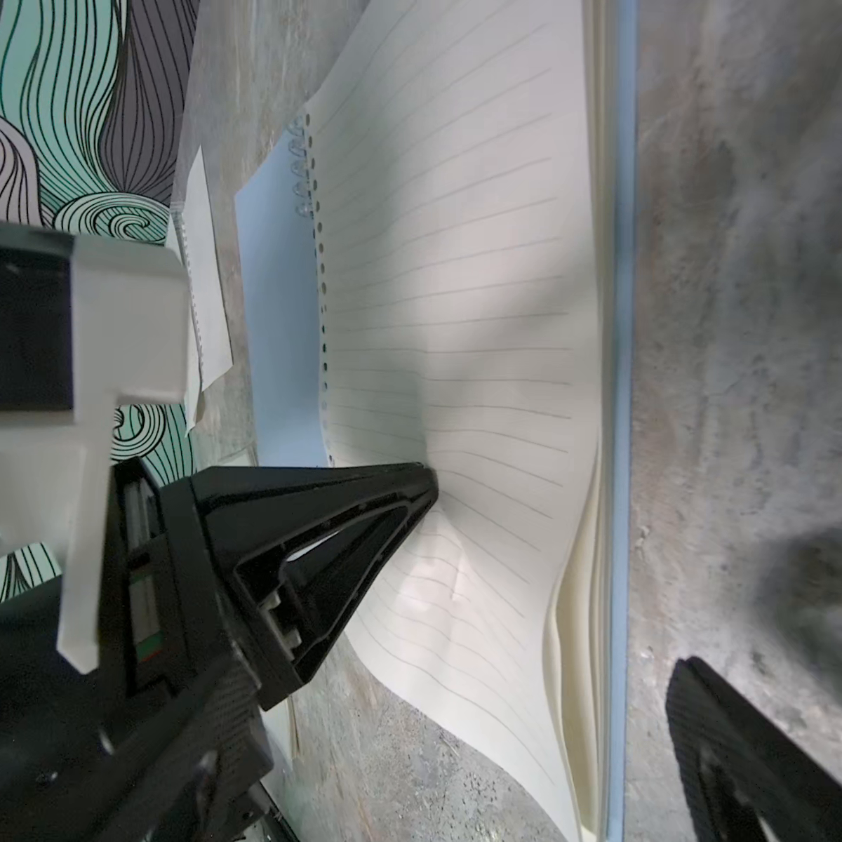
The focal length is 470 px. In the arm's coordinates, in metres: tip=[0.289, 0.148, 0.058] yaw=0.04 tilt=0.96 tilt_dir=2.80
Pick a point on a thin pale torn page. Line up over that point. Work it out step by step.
Thin pale torn page: at (446, 109)
Going straight down, the gripper lands at: (615, 597)
Error right in the image ≈ -0.070 m
Error up in the image ≈ 0.136 m
Image right, in the arm's axes = (cos(yaw), sin(yaw)) = (cos(0.04), sin(0.04)) = (0.999, 0.040)
Image up, in the arm's axes = (-sin(yaw), cos(yaw)) = (-0.040, 0.999)
Move = error right × image right + error up × image up = -0.070 × (0.999, 0.040) + 0.136 × (-0.040, 0.999) = (-0.075, 0.133) m
Target = tip + move = (0.289, 0.148) + (-0.075, 0.133) = (0.214, 0.281) m
Length of the move = √((-0.075)² + 0.133²) = 0.153 m
Lined up before moving (within 0.02 m)? 0.153 ≥ 0.02, so no
